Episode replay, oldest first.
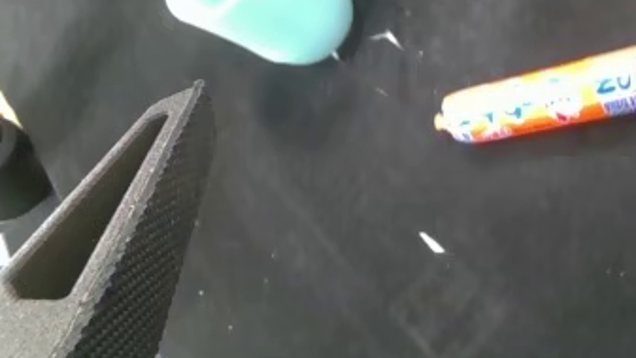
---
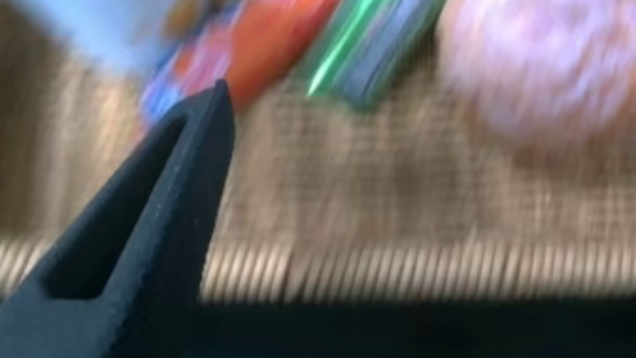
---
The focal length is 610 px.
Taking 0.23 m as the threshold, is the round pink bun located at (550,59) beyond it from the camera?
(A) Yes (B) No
B

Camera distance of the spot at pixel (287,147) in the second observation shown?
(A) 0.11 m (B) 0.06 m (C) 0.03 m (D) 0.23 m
D

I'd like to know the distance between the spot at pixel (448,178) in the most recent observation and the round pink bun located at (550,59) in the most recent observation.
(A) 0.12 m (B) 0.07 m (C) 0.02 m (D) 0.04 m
B

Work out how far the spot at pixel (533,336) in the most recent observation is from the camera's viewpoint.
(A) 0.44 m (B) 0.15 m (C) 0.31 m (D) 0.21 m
D

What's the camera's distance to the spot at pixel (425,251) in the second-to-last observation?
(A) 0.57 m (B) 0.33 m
B

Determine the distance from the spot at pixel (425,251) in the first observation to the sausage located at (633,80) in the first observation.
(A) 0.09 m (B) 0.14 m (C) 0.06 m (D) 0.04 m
B

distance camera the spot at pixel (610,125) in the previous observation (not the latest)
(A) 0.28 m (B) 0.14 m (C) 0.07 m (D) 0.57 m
A

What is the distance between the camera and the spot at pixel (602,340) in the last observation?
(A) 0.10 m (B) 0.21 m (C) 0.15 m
B

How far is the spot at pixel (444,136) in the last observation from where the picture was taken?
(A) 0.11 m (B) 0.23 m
B

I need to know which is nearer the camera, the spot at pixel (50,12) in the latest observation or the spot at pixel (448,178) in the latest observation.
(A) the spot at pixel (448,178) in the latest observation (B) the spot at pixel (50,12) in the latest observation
B

